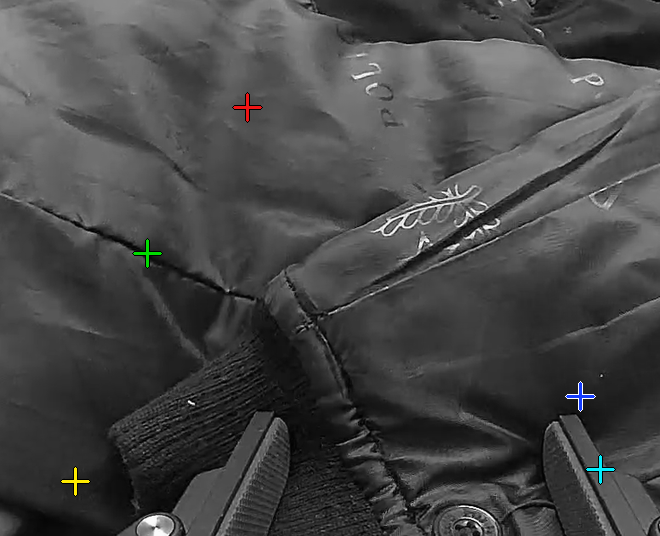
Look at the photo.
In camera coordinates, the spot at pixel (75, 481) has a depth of 10 cm.
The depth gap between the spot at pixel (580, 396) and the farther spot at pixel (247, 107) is 4 cm.
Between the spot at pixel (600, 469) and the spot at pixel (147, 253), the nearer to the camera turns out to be the spot at pixel (600, 469).
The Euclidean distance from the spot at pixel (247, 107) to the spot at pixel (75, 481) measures 10 cm.
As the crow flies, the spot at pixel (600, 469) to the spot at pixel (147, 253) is 11 cm.
